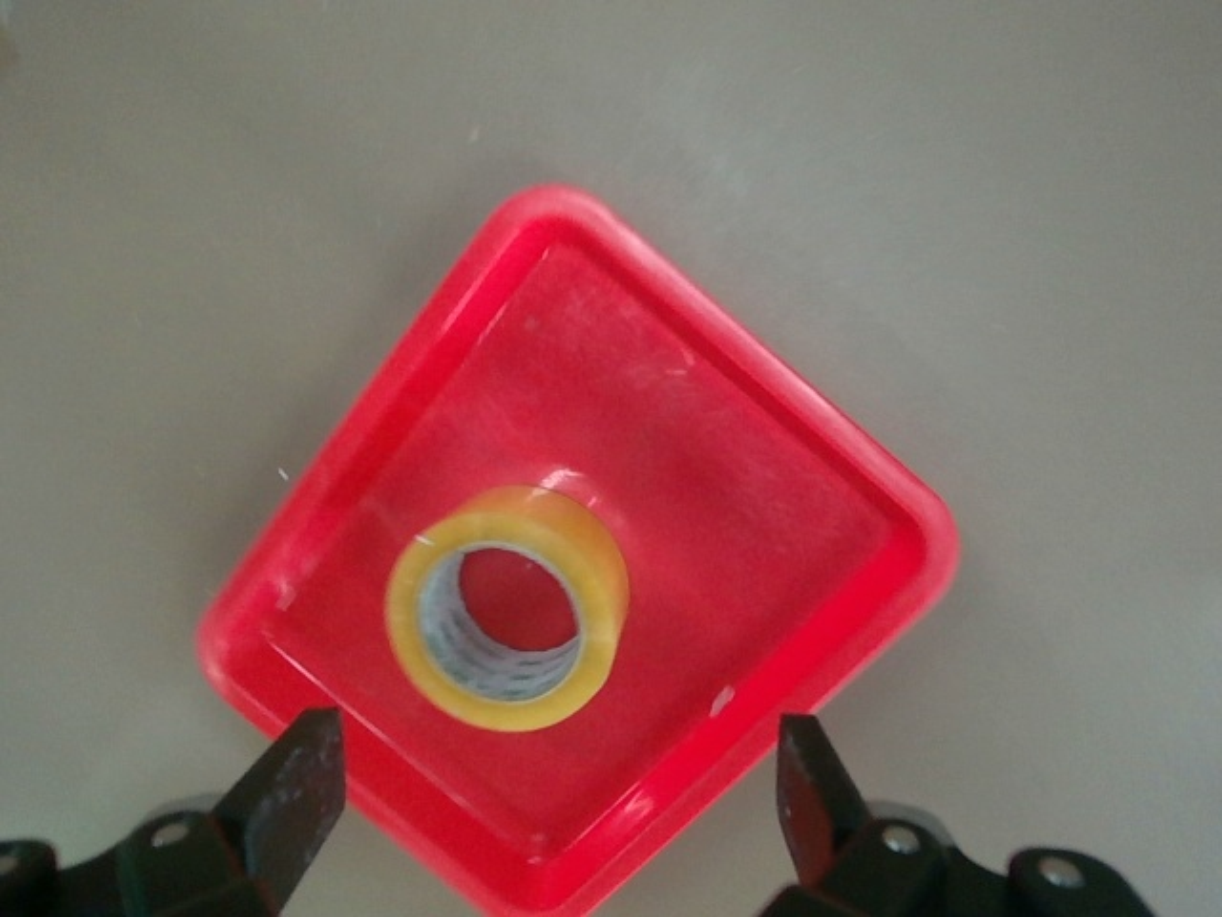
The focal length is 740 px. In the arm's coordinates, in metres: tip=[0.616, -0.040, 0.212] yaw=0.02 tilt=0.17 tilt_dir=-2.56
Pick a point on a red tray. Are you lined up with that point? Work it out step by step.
Red tray: pixel (566, 363)
Spot straight below the gripper: (651, 492)
Gap right in the picture ~ -0.042 m
Gap up in the picture ~ 0.064 m
Picture right, in the arm's axes = (cos(yaw), sin(yaw)) = (cos(0.02), sin(0.02)) = (1.000, 0.020)
Picture up, in the arm's axes = (-sin(yaw), cos(yaw)) = (-0.020, 1.000)
Move = gap right * picture right + gap up * picture up = -0.042 * (1.000, 0.020) + 0.064 * (-0.020, 1.000) = (-0.043, 0.063) m
Target = tip + move = (0.616, -0.040) + (-0.043, 0.063) = (0.573, 0.023) m
Length of the move = sqrt((-0.043)**2 + 0.063**2) = 0.076 m
Lined up (within 0.02 m)? 0.076 >= 0.02, so no
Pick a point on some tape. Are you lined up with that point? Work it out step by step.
Tape: pixel (493, 686)
Spot straight below the gripper: (651, 492)
Gap right in the picture ~ -0.075 m
Gap up in the picture ~ -0.092 m
Picture right, in the arm's axes = (cos(yaw), sin(yaw)) = (cos(0.02), sin(0.02)) = (1.000, 0.020)
Picture up, in the arm's axes = (-sin(yaw), cos(yaw)) = (-0.020, 1.000)
Move = gap right * picture right + gap up * picture up = -0.075 * (1.000, 0.020) + (-0.092) * (-0.020, 1.000) = (-0.073, -0.093) m
Target = tip + move = (0.616, -0.040) + (-0.073, -0.093) = (0.543, -0.133) m
Length of the move = sqrt((-0.073)**2 + (-0.093)**2) = 0.118 m
Lined up (within 0.02 m)? 0.118 >= 0.02, so no
